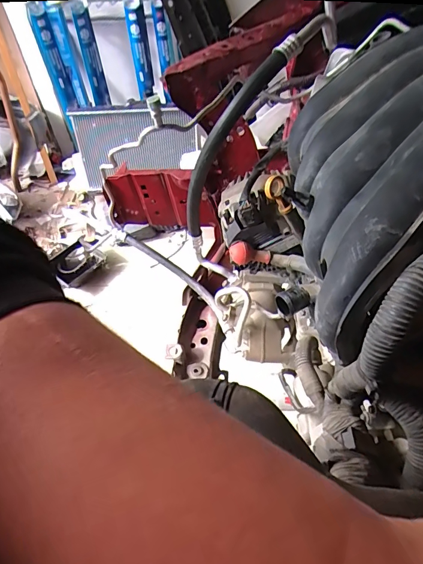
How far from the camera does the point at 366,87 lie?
42.1 cm

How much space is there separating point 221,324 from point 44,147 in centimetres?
157.5

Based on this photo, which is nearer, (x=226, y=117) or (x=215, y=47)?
(x=226, y=117)

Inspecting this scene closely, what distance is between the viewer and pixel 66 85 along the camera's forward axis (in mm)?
1898

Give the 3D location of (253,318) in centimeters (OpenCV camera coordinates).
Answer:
(7.6, 6.6, 71.5)

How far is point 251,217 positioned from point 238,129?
19.4cm

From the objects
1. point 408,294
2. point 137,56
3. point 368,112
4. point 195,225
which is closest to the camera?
point 408,294

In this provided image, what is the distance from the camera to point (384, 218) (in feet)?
0.974

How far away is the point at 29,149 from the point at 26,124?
15.4cm

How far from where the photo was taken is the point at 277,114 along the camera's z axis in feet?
2.803

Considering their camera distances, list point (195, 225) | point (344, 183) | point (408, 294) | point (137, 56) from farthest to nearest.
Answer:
point (137, 56), point (195, 225), point (344, 183), point (408, 294)

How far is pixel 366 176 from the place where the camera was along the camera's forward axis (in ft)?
1.129

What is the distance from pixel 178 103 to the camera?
66.6cm

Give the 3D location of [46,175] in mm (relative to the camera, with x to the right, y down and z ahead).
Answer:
(-876, -568, 2097)

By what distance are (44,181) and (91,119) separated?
1.678 ft

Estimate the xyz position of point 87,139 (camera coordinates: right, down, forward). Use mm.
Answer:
(-605, -695, 1921)

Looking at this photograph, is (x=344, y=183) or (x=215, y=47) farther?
(x=215, y=47)

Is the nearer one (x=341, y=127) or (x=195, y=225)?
(x=341, y=127)

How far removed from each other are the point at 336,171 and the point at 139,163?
0.585 meters

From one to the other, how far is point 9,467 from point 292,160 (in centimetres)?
46.2

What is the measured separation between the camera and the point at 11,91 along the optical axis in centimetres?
186.3

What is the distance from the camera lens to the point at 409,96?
37.5 cm

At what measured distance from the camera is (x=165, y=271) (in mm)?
1843
